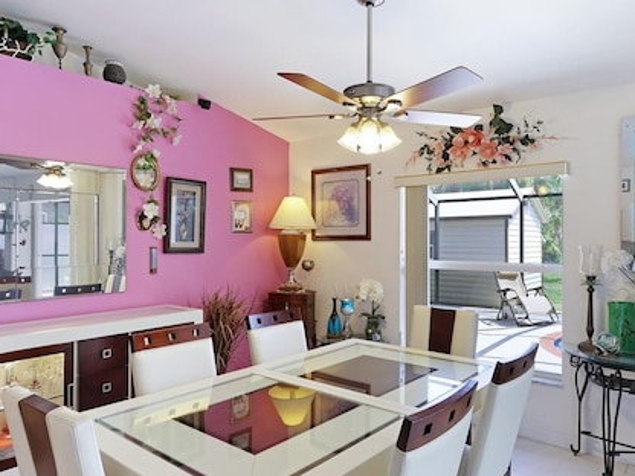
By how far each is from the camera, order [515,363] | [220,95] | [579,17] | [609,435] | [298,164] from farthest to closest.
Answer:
[298,164] → [220,95] → [609,435] → [579,17] → [515,363]

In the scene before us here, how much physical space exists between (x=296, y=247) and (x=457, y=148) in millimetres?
1689

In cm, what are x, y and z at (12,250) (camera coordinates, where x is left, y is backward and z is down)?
(182, -303, 8)

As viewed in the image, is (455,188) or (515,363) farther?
(455,188)

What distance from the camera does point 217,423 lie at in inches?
69.0

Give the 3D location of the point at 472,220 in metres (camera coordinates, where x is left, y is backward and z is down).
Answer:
(-1.26, -3.94, -0.14)

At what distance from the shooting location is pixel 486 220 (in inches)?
152

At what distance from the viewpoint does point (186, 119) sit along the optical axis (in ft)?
12.9

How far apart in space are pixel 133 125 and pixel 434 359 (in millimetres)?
2611

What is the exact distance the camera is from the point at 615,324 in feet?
9.73

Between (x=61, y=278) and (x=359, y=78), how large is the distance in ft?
7.75

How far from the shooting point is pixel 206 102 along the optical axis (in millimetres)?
4049

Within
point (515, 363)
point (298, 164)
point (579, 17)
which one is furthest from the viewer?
point (298, 164)

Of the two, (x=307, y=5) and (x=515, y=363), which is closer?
(x=515, y=363)

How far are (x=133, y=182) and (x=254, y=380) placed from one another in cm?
200

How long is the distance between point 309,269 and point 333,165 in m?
1.01

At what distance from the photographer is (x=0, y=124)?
294 cm

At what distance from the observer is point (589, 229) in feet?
10.2

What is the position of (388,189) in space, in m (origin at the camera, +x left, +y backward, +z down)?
(-0.60, -4.12, -0.40)

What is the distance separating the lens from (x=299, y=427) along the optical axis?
170 cm

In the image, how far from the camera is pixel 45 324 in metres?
2.99

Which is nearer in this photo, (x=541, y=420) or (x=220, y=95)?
(x=541, y=420)

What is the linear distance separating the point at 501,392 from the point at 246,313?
2.93m
